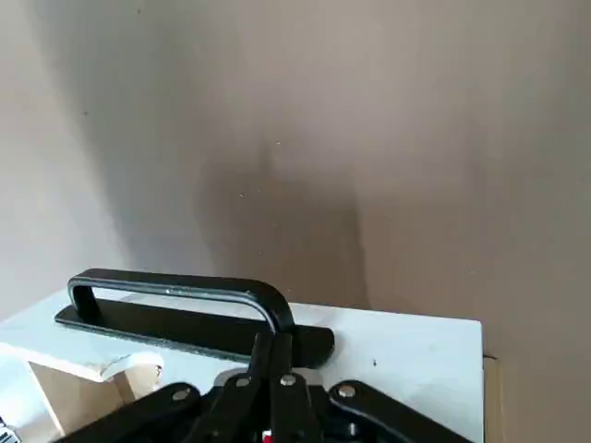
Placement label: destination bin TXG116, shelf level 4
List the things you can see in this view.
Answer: I can see a black handle on a plate, a white-topped box with a cutout, a black gripper and a plain brownish-grey surface behind them.
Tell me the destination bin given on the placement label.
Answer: The destination bin is TXG116.
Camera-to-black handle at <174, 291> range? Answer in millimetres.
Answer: 190 mm
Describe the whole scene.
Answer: A black gripper reaches in from the bottom of the view toward a black handle on a flat backing plate. The handle rests on the white top of a wooden box with a curved cutout, and a plain, shadowed brownish-grey surface fills the background.
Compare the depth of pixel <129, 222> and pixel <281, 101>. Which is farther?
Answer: Pixel <129, 222>
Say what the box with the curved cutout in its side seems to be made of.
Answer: Wood, with a white-coated top
